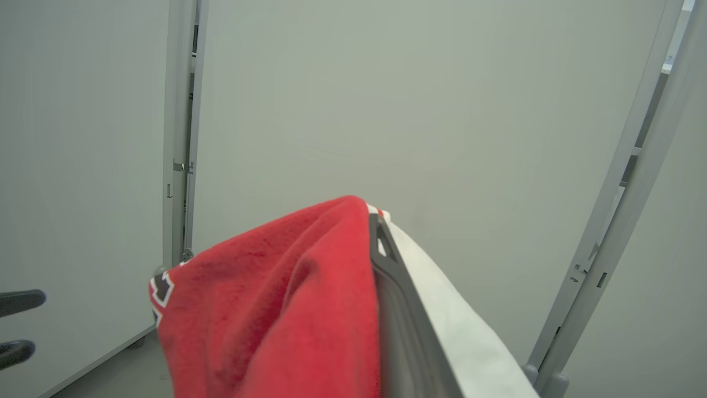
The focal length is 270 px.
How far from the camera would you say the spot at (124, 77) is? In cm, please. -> 49.6 centimetres.
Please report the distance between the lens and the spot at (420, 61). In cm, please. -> 55.8 centimetres.
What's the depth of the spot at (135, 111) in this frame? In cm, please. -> 53.4 centimetres.
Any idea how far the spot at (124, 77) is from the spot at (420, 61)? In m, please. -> 0.582 metres.
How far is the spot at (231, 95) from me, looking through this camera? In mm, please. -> 682 millimetres.
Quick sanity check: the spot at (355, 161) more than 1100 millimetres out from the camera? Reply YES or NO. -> NO.
